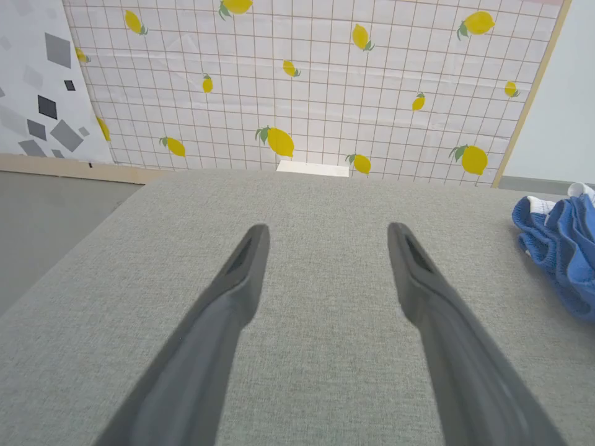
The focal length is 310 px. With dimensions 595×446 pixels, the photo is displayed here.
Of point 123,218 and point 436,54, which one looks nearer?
point 123,218

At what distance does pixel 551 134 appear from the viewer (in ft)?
3.194

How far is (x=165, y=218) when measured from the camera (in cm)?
36.1

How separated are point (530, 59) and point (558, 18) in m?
0.101

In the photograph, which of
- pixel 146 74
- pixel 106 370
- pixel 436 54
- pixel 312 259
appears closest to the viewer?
pixel 106 370

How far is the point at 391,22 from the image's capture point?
718mm

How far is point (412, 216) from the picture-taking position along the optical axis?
35.6 centimetres

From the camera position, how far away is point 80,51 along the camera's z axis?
0.858 metres

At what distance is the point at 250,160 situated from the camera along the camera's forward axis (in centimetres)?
100.3

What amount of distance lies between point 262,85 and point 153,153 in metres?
0.456

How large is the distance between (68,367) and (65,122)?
1.080 m

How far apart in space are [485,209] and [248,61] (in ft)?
2.367

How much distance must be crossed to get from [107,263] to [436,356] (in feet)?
1.023

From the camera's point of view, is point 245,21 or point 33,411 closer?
point 33,411

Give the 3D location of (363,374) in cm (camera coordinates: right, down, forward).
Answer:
(4.4, 10.2, 20.5)

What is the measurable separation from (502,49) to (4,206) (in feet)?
5.210

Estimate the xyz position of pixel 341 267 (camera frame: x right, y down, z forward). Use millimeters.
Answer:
(41, 41, 283)

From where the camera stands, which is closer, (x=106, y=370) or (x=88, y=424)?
(x=88, y=424)

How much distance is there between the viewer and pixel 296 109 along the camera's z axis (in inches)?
34.67

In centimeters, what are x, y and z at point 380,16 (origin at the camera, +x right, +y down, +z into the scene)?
(20.2, -51.1, 71.4)

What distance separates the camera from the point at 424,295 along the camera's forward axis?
97 millimetres

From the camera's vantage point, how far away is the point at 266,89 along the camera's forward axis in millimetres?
857

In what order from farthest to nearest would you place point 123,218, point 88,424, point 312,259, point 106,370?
point 123,218 > point 312,259 > point 106,370 > point 88,424
